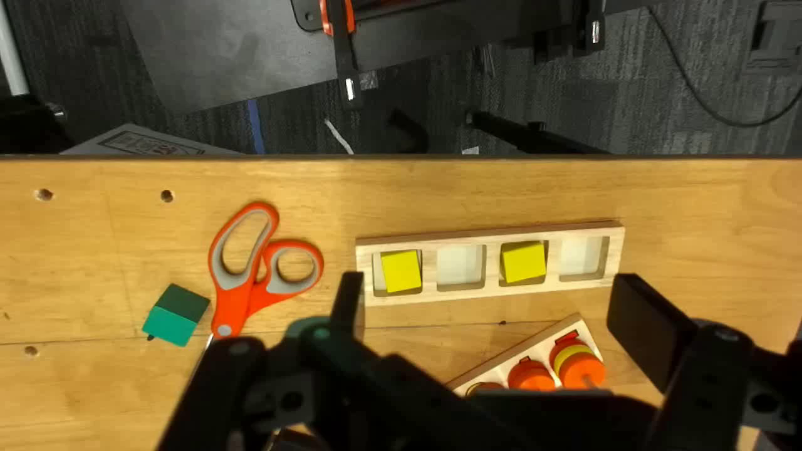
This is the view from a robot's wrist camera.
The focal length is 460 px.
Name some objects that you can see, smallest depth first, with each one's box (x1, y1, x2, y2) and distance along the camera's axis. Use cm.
green cube: [142, 284, 210, 346], 32.7 cm
orange scissors: [208, 202, 323, 339], 35.2 cm
yellow cube: [380, 250, 422, 293], 35.5 cm
yellow cube: [501, 241, 546, 283], 36.0 cm
wooden peg board: [356, 221, 625, 306], 36.8 cm
orange disc: [559, 353, 606, 390], 37.5 cm
yellow disc: [553, 345, 593, 377], 38.8 cm
orange disc: [508, 358, 556, 391], 39.0 cm
wooden peg board: [447, 313, 603, 396], 40.0 cm
cardboard box: [61, 124, 243, 156], 101.1 cm

